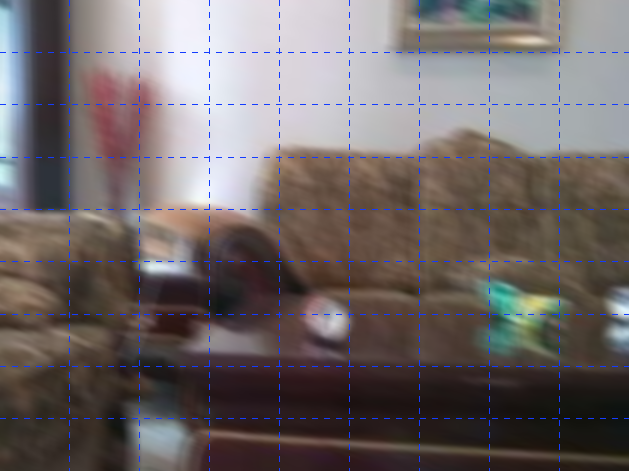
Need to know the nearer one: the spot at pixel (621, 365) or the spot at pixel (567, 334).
the spot at pixel (621, 365)

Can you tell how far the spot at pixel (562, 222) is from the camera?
8.5 feet

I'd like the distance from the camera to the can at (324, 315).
3.0 feet

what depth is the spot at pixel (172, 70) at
9.8 feet

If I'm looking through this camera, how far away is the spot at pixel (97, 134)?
9.1 feet

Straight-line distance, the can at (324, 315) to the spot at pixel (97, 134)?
7.3 feet

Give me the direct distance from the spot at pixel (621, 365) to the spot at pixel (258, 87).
7.7 feet

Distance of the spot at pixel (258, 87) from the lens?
9.8 feet

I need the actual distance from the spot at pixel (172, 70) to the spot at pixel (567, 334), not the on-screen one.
7.9 feet

